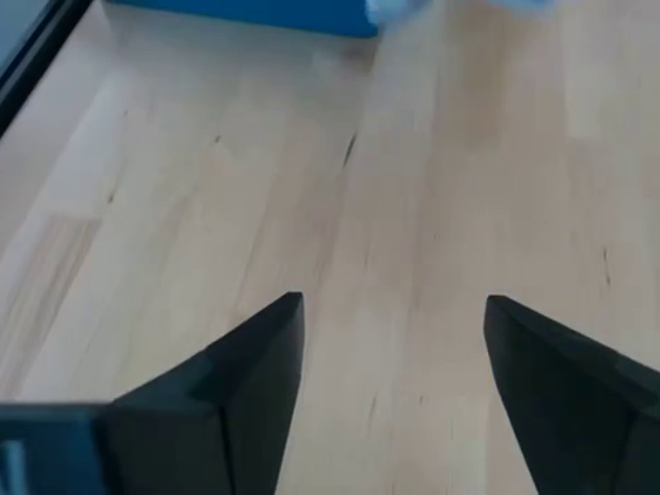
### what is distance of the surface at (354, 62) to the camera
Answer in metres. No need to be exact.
~0.33 m

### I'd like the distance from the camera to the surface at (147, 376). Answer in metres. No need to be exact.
~0.24 m

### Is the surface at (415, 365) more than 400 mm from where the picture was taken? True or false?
false

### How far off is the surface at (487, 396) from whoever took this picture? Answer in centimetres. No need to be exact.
~23 cm

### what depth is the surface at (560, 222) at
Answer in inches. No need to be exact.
~11 in

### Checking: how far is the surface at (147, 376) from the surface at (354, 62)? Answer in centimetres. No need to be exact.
~25 cm

